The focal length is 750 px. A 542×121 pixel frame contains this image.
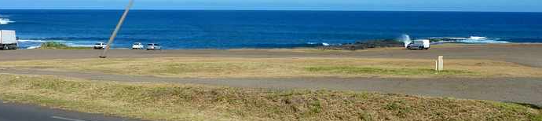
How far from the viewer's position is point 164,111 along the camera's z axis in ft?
48.0

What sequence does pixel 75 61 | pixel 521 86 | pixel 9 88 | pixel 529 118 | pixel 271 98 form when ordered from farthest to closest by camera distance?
pixel 75 61 > pixel 521 86 > pixel 9 88 > pixel 271 98 > pixel 529 118

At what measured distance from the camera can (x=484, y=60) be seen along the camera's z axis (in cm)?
4187

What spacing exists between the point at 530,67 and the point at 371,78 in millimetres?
12842

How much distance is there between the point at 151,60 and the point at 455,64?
1506 centimetres

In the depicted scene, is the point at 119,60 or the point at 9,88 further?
the point at 119,60

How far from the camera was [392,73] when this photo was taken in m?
28.8

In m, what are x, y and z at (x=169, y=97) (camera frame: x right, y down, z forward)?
(-2.18, 0.80, 16.24)

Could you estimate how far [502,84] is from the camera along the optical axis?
24124 mm

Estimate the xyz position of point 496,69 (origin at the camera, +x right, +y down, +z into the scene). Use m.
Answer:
(9.79, 0.39, 32.61)

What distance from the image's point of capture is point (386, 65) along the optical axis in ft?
115

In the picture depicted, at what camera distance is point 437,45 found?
7888 cm

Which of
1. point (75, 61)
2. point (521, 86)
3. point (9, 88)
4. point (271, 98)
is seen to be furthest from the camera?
point (75, 61)

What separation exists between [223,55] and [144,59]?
38.1ft

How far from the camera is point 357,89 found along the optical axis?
69.4 feet

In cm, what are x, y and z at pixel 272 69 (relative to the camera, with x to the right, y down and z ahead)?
(5, 37, 3062)

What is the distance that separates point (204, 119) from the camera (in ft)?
43.5

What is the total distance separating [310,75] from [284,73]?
144 centimetres

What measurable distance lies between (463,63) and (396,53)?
20581 mm

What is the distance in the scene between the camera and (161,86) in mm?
17811

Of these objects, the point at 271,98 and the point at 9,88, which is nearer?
the point at 271,98

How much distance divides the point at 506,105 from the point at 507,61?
3012 cm
